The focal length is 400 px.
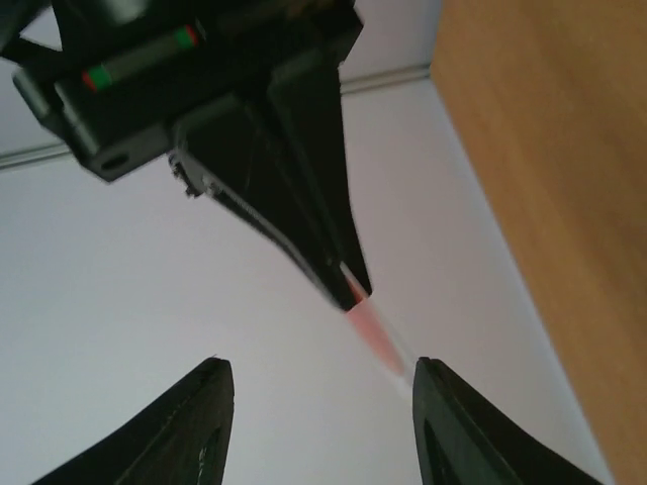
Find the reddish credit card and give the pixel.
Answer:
(376,338)

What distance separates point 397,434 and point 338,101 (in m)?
0.530

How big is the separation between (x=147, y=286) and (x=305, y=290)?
267mm

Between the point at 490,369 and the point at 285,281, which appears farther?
the point at 285,281

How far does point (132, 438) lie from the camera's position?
57 mm

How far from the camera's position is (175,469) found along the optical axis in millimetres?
63

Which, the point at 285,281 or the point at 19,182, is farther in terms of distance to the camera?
the point at 19,182

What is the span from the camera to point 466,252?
64.5 centimetres

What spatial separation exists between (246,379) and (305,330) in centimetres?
11.2

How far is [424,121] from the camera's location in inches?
30.38

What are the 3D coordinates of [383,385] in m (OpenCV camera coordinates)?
(0.091, 0.209, 0.565)

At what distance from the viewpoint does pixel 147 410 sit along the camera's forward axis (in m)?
0.064

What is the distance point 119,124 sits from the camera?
0.095 meters

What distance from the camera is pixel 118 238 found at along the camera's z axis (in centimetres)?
70.0

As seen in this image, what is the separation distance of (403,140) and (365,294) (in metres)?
0.672

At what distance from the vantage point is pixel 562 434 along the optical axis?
52.1 cm

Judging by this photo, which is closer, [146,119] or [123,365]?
[146,119]

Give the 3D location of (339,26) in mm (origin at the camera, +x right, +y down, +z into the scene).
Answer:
(6, -69, 127)
